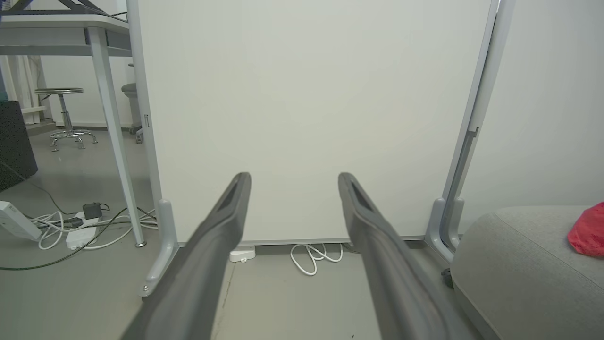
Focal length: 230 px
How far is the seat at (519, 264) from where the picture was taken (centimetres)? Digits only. 46.0
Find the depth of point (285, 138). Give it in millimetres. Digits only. 714
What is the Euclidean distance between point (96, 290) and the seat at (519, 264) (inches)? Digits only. 44.3
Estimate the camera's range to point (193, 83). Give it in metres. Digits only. 0.639
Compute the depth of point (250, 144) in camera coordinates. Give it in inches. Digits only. 28.0
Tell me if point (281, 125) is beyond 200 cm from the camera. No
